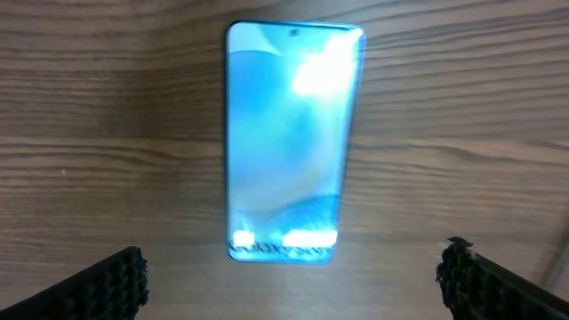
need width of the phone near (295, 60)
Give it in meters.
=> 0.075 m.
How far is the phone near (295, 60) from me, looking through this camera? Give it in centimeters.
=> 16.1 cm.
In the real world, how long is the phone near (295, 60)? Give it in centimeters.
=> 15.8 cm.
